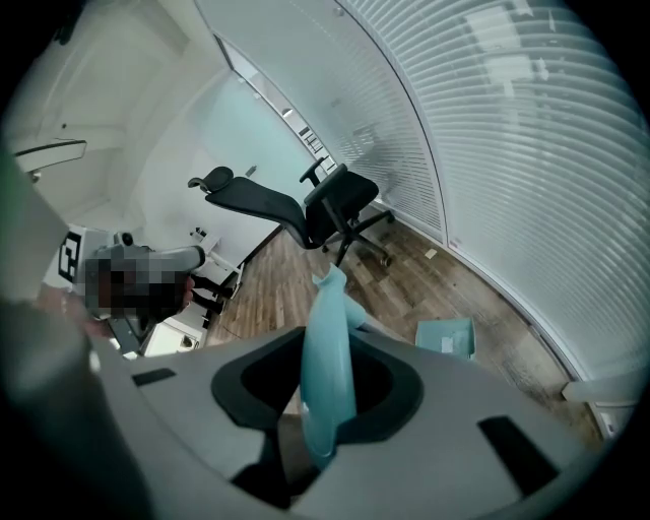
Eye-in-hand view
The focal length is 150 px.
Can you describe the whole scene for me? This is a wide, distorted fisheye view of an indoor office-like room with a wood-look floor and pale walls. A teal, bag-like item is at the black-tipped gripper in the foreground, with a teal bin on the floor beyond it. A person with a blurred-out face is on the left, and a large partition with horizontal blinds curves along the right.
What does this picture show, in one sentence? It shows a fisheye view from a gripper with a limp teal item at its jaws, in an office with a black swivel chair, a person and a small teal bin.
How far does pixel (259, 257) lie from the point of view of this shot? 2.56 m
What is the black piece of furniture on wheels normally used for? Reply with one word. Sitting
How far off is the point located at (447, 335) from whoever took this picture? 0.51 m
